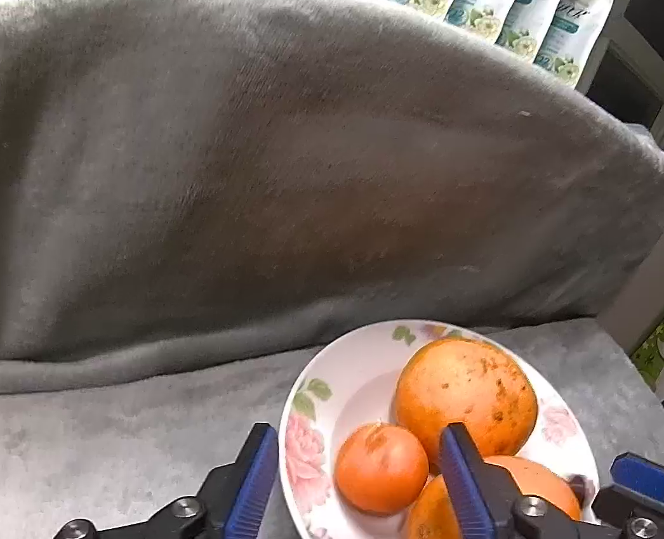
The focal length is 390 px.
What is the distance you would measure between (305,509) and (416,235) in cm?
14.8

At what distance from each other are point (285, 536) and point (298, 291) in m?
0.125

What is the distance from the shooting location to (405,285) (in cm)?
23.7

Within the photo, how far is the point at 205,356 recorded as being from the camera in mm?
207

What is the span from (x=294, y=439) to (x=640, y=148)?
0.314 m

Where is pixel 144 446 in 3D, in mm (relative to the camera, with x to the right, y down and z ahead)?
(-92, 80, 157)

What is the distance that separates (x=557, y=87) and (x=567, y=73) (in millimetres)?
258

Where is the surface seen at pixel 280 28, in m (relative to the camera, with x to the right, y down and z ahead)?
(-0.019, -0.087, 0.119)

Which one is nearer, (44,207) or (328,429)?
(44,207)

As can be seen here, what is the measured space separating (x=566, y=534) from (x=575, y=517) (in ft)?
0.266

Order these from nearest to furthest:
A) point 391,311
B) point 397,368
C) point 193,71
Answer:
point 193,71 < point 397,368 < point 391,311

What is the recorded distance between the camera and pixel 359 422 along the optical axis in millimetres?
185

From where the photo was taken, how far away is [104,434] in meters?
0.156

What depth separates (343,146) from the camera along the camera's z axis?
0.158m

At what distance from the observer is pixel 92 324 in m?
0.171

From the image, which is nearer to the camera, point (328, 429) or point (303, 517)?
point (303, 517)

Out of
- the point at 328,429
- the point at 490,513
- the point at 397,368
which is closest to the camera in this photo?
the point at 490,513

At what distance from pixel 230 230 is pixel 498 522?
144 mm

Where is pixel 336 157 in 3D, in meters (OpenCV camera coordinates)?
(0.001, -0.048, 0.161)

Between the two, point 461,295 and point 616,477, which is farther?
point 461,295

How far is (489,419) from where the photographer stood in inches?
5.91

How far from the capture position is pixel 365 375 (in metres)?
0.201

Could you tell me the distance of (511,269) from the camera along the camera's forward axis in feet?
0.838
